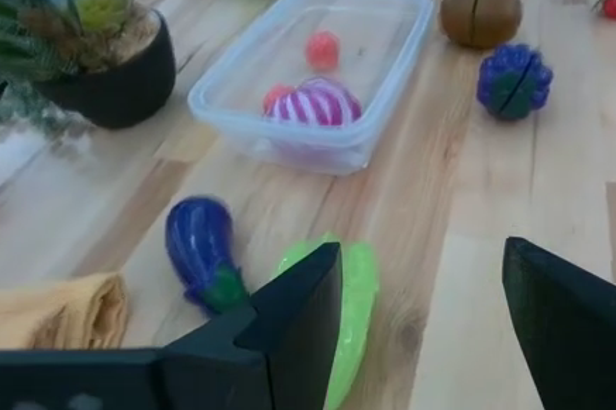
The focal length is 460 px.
Side of the pink-striped toy at 315,103 with respect to the end effector: left or right? Left
how far forward must the claw go to be level with the pink-striped toy at 315,103
[centimeters] 18.2 cm
Please report the up or down distance, in the wrist camera image, between the gripper's pointing line and the pink-striped toy at 315,103. [centimeters] 0.5 cm up
